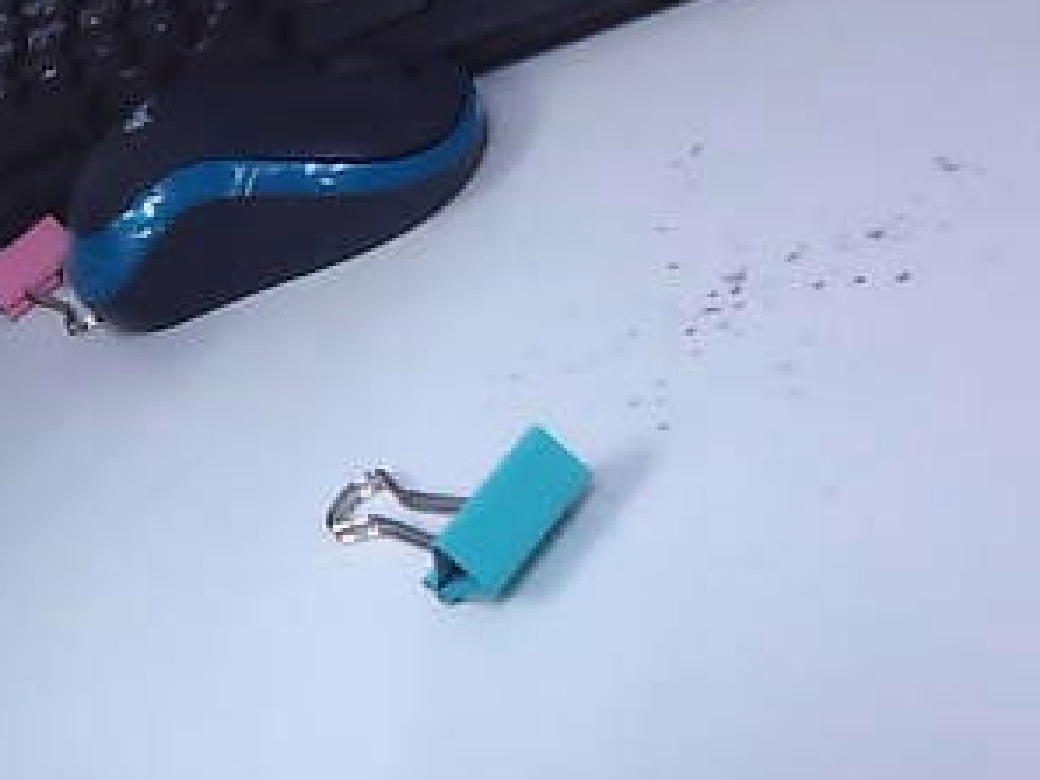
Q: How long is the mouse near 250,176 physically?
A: 3.6 in
